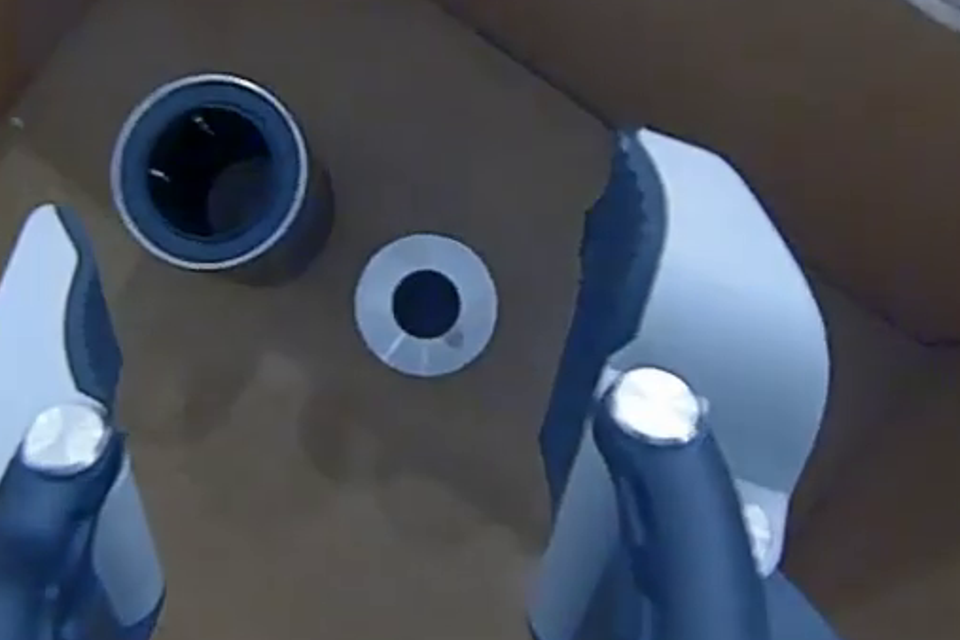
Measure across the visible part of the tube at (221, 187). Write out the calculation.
Actual size ≈ 4.9 cm
Edge pixels: (203, 271), (245, 81)
Apparent size = √((245 − 203)² + (271 − 81)²) = 195 px
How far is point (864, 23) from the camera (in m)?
0.159
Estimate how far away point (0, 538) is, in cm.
7.9
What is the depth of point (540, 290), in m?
0.285
